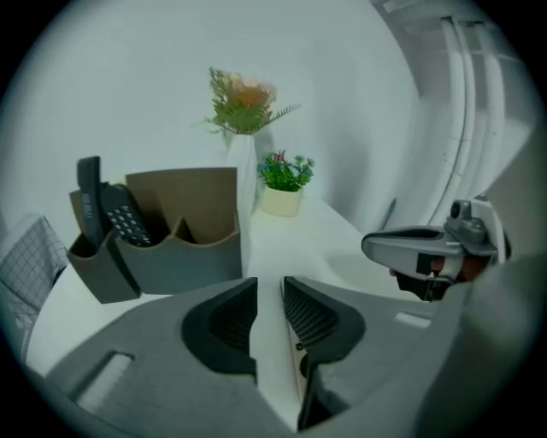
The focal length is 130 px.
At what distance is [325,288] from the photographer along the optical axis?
0.259ft

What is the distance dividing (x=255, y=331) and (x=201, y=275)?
10.1 centimetres

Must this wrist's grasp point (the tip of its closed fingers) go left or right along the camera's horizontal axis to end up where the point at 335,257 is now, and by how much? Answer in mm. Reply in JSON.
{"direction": "right", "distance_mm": 129}

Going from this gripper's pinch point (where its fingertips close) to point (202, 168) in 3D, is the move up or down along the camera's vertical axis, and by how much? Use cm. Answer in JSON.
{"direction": "up", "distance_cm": 11.3}

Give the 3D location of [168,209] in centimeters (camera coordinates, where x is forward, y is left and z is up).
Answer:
(14.7, 14.3, 1.0)

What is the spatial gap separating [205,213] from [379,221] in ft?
3.650

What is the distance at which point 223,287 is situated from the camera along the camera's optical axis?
8.8cm

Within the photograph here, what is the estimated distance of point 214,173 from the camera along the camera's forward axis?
0.152m

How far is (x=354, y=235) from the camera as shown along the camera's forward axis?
347 millimetres

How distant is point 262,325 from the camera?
0.457ft

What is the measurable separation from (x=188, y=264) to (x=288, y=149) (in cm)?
44.2

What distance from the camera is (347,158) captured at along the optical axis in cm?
49.7

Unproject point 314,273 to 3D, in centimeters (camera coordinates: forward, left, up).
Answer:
(22.4, -7.7, -10.7)

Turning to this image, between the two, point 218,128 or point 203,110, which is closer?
point 218,128

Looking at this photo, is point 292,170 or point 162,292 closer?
point 162,292

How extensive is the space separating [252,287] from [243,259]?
0.136m

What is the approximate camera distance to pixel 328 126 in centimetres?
40.7

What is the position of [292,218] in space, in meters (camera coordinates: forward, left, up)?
(0.386, -0.057, -0.006)

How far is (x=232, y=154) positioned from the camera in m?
0.248

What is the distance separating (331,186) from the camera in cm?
54.9

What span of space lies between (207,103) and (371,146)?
69.9cm

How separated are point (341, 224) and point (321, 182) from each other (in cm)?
21.9

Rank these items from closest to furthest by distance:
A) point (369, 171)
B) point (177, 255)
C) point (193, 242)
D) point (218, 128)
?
point (177, 255) < point (193, 242) < point (218, 128) < point (369, 171)

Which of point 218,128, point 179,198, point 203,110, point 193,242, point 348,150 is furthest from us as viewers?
point 348,150

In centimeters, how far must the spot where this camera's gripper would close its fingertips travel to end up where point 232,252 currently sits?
7.0

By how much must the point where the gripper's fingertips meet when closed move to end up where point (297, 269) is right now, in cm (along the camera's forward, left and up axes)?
(11.8, -3.6, -4.5)
